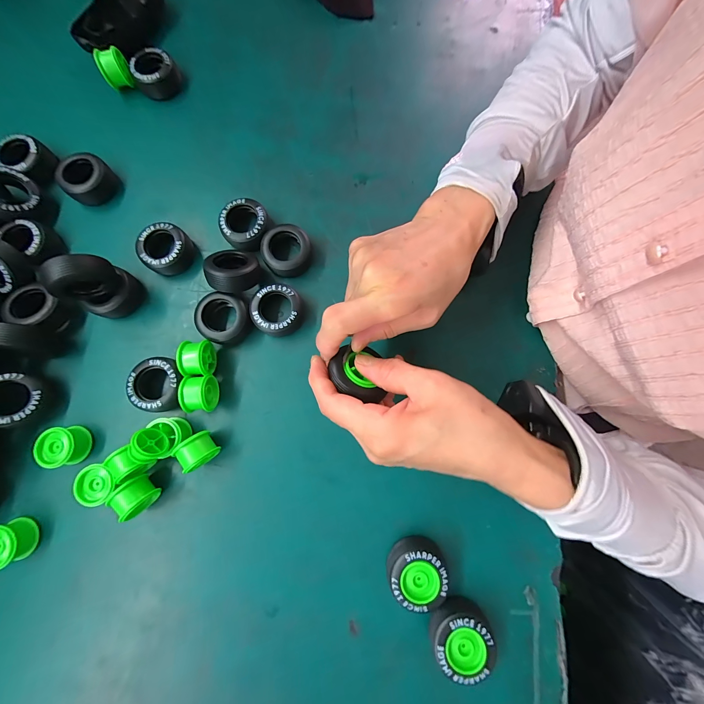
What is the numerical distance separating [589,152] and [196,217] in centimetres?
35.0

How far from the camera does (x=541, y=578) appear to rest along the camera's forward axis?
0.827ft

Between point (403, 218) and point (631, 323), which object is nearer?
point (631, 323)

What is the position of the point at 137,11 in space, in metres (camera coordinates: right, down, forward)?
(-0.245, -0.388, 0.337)

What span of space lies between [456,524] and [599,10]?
16.05 inches

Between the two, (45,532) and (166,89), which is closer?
(45,532)

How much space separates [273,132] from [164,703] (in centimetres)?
55.4

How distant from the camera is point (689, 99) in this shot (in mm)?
146

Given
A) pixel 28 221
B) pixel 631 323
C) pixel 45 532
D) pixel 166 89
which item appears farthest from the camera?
pixel 166 89

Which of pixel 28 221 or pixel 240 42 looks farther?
pixel 240 42

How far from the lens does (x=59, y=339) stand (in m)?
0.287

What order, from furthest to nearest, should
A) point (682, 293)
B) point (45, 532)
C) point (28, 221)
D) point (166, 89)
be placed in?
1. point (166, 89)
2. point (28, 221)
3. point (45, 532)
4. point (682, 293)

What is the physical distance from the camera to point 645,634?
564mm

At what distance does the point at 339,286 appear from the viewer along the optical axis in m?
0.309

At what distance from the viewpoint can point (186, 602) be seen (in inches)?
9.98

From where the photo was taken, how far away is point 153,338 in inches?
11.65

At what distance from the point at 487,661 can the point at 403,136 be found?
19.61 inches

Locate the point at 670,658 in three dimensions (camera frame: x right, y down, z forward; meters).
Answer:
(0.561, 0.540, 0.521)

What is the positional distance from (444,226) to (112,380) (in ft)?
1.096

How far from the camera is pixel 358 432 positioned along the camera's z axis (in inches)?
7.17

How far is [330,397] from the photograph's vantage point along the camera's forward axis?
200mm

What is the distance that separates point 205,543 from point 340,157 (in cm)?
41.6

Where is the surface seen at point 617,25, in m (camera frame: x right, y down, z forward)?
(0.183, -0.225, 0.204)
